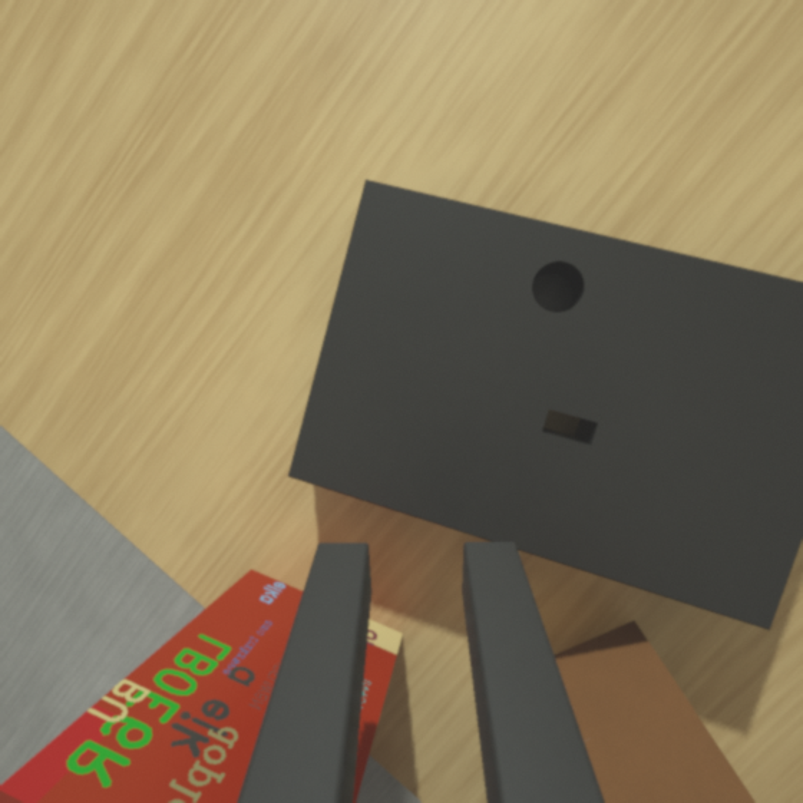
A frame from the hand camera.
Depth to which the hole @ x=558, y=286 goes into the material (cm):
1.4 centimeters
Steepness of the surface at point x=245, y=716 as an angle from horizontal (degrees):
90°
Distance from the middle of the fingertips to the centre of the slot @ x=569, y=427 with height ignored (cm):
3.9 centimeters
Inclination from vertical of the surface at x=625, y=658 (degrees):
0°
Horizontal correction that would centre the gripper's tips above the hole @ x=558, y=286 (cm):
6.1 centimeters
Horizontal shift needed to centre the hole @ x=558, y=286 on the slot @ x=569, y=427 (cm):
3.3 centimeters
